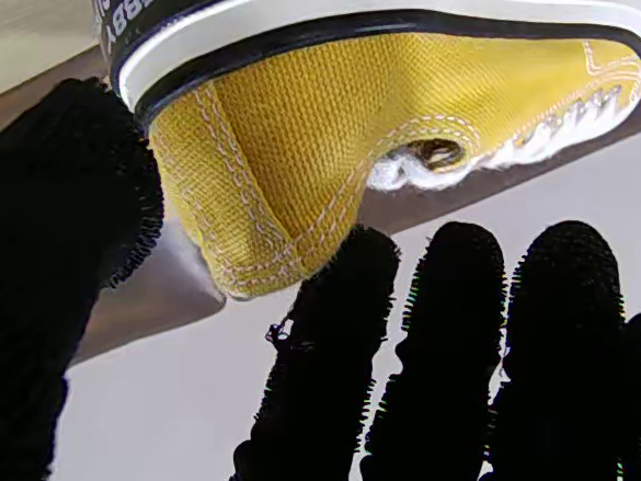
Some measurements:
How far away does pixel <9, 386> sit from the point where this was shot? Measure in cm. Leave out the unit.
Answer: 6.3
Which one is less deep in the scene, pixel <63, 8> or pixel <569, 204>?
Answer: pixel <569, 204>
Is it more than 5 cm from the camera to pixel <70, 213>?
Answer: yes
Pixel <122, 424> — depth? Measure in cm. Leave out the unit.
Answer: 47.4
